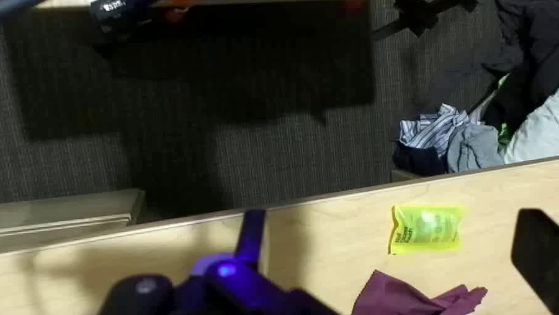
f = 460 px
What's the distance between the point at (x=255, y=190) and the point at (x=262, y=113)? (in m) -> About 0.22m.
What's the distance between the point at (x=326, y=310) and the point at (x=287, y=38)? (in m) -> About 1.23m.
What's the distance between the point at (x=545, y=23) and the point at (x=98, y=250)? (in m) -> About 1.35m.
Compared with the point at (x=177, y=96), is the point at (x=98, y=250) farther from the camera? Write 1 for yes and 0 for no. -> 0
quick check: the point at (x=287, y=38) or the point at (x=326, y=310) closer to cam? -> The point at (x=326, y=310) is in front.
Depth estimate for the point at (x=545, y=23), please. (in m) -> 1.30m from the camera.
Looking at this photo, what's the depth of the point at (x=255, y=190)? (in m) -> Estimated at 1.30m.
